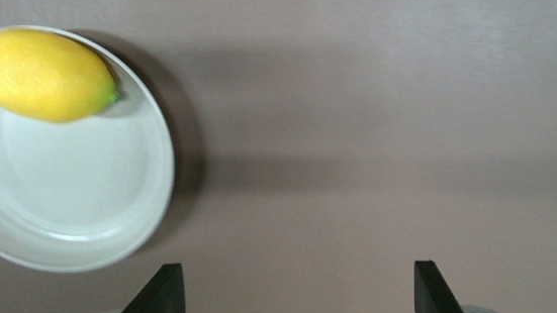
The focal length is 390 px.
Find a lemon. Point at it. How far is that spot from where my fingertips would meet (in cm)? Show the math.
Where the fingertips would meet: at (300, 267), depth ≈ 16.4 cm
Lemon: at (51, 76), depth ≈ 26.7 cm
Ahead = object depth − fingertip depth = 26.7 − 16.4 = 10.3 cm
Right of the fingertips ≈ -17.9 cm
Down from the fingertips ≈ -9.3 cm
Total distance = √(ahead² + right² + down²) = √(10.3² + (-17.9)² + (-9.3)²) = 22.6 cm
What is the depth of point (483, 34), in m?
0.31
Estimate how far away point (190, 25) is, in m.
0.32
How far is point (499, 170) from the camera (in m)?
0.33
